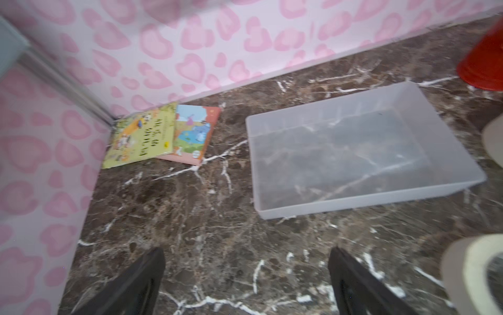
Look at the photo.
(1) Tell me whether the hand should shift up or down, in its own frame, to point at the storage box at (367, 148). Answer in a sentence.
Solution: To aim directly at the storage box at (367, 148), the end effector must shift, in its own frame, down.
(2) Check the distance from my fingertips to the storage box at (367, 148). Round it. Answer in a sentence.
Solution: The distance separating the storage box from the fingertips is 32 cm.
